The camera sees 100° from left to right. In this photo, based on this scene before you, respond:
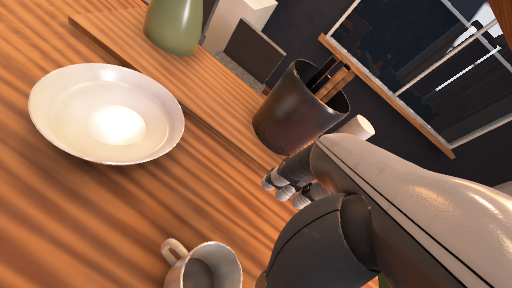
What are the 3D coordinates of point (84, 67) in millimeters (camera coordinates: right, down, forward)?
(-333, -148, 417)

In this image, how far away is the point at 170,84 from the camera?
55.8cm

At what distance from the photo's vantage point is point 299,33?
89.71 inches

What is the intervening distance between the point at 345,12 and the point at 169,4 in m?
2.013

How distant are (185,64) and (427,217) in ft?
2.230

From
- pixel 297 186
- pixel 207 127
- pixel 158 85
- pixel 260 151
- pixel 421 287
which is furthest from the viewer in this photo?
pixel 260 151

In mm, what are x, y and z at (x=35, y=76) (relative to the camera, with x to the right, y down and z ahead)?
(-418, -128, 407)

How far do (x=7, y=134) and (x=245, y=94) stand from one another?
546 mm

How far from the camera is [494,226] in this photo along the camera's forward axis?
0.058 m

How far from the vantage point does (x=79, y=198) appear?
339 millimetres

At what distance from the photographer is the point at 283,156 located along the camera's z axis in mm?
645

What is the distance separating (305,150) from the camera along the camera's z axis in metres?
0.188

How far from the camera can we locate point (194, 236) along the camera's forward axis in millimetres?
400

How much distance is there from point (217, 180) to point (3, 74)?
0.429m

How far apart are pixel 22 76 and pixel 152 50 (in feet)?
0.919

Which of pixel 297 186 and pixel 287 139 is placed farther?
pixel 287 139

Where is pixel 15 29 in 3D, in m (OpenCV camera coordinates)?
(-0.491, -0.234, 0.438)

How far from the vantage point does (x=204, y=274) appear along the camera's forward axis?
36.8 centimetres

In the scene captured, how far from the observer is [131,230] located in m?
0.352

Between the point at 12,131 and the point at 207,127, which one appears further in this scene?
the point at 207,127

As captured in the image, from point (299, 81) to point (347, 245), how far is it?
454 millimetres

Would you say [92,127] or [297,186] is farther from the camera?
[92,127]

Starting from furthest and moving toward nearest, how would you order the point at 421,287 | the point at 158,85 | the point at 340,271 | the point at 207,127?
the point at 207,127
the point at 158,85
the point at 340,271
the point at 421,287
